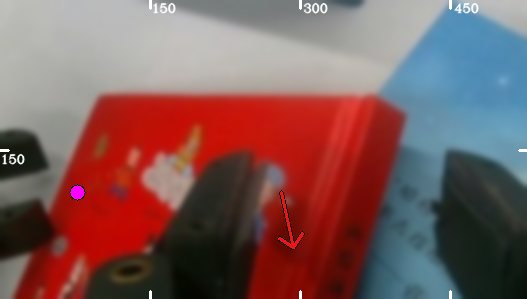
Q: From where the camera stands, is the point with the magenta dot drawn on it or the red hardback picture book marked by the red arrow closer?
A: The red hardback picture book marked by the red arrow
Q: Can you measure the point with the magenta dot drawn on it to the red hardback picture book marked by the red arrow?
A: 137 mm
